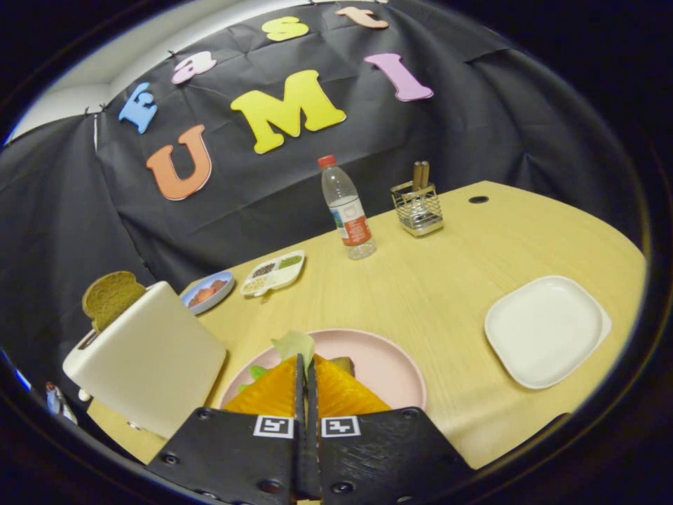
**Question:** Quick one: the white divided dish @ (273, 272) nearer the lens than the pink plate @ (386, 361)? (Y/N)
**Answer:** N.

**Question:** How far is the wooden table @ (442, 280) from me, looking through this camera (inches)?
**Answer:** 12.3 inches.

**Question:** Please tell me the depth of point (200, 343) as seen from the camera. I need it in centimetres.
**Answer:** 24.1 centimetres.

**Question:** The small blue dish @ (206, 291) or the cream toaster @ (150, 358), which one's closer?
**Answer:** The cream toaster.

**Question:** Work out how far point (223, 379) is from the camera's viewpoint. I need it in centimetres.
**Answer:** 24.1 centimetres.

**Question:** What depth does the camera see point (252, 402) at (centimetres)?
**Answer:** 7.6 centimetres.

